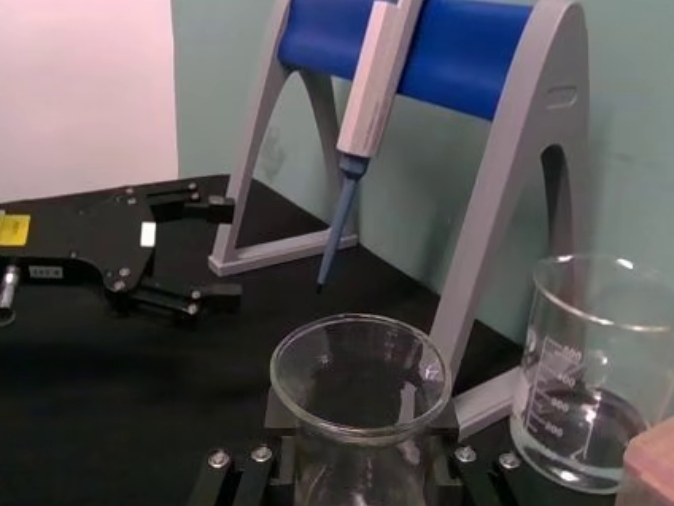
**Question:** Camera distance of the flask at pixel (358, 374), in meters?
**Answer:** around 0.18 meters

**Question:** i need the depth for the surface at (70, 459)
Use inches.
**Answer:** around 15 inches

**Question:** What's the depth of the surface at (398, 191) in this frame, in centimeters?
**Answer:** around 62 centimeters

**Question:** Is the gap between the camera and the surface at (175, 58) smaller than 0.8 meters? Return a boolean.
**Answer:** false

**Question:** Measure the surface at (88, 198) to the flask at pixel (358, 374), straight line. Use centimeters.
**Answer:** around 66 centimeters

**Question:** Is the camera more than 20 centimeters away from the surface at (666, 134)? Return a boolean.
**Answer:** true

